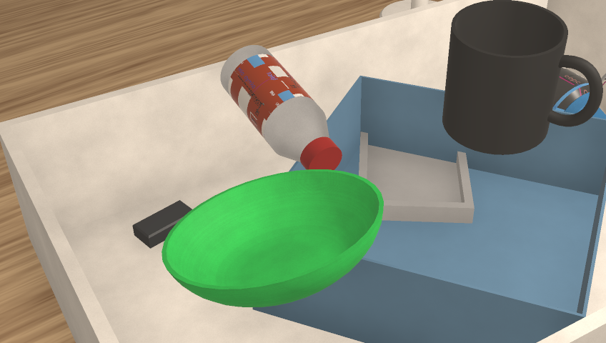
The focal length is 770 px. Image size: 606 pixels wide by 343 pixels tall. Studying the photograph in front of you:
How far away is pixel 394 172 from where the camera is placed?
739mm

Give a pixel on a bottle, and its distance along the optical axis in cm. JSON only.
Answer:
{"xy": [279, 108], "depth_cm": 60.3}

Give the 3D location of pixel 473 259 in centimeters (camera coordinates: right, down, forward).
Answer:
(14.1, 7.3, 64.2)

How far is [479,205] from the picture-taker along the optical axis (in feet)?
2.296

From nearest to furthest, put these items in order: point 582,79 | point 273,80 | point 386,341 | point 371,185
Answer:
point 371,185
point 386,341
point 273,80
point 582,79

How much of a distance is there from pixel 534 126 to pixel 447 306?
0.634 feet

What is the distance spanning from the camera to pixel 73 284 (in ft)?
1.523

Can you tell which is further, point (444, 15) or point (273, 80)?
point (444, 15)

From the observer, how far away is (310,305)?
575mm

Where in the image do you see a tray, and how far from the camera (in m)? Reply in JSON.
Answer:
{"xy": [418, 185], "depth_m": 0.722}

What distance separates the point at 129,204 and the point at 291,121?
0.661ft

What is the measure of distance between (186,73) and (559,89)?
0.342 m

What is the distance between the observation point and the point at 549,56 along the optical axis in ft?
1.939

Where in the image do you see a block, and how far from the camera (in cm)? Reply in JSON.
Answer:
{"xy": [160, 224], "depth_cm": 67.1}

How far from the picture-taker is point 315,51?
2.398 ft

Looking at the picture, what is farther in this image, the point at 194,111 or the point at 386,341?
the point at 194,111

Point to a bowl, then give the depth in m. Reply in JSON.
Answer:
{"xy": [275, 237], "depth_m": 0.548}

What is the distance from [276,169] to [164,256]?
0.920 ft

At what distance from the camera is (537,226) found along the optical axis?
2.210 ft

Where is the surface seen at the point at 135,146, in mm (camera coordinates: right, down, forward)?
(-148, -22, 683)

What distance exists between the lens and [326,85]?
75.9cm
